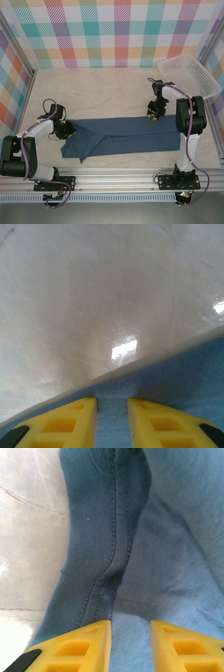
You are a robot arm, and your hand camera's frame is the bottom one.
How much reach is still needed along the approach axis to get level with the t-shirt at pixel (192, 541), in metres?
0.028 metres
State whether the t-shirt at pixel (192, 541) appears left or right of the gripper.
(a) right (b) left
a
